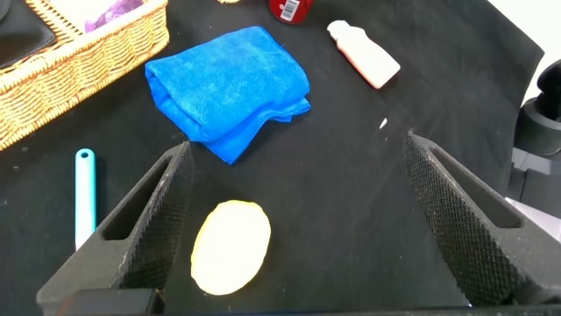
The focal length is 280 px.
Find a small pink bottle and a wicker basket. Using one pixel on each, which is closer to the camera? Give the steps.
Small pink bottle: at (372, 61), depth ≈ 39.2 cm
Wicker basket: at (61, 75), depth ≈ 24.3 cm
Comparison: 24.3 < 39.2
Closer: wicker basket
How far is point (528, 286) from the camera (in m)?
0.065
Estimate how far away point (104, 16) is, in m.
0.265
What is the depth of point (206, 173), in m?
0.284
